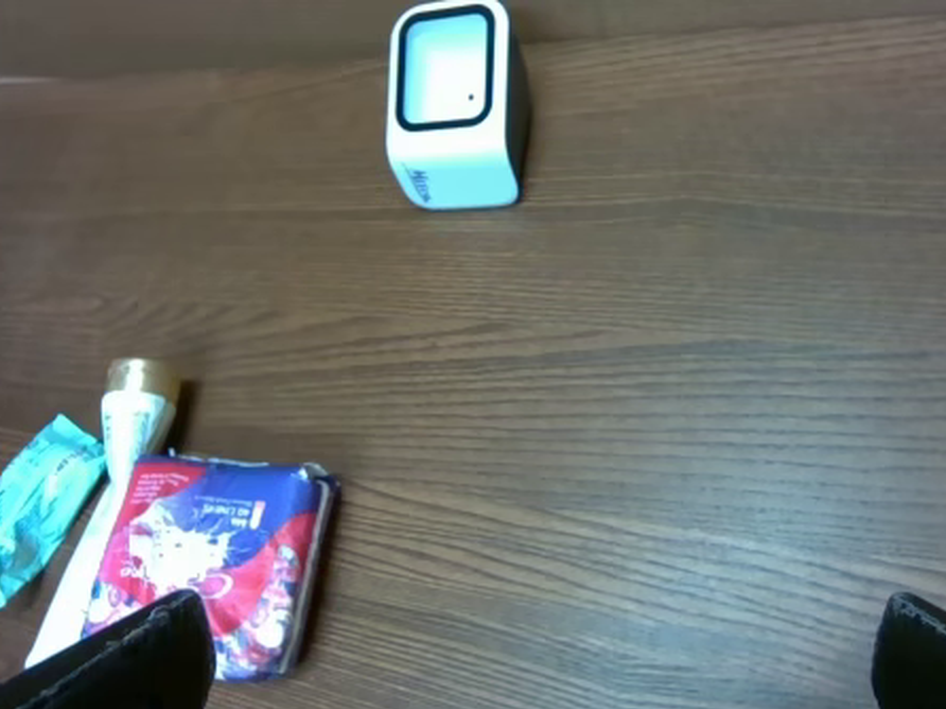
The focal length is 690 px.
Tell me how much farther the gripper must advance to line up with the small white box-shaped scanner at pixel 457,124. -> approx. 0.423 m
Would the gripper have to move left or right to meet the small white box-shaped scanner at pixel 457,124? -> left
Along the gripper frame's vertical axis, how far is the small white box-shaped scanner at pixel 457,124 from where the gripper points? -> up 0.035 m
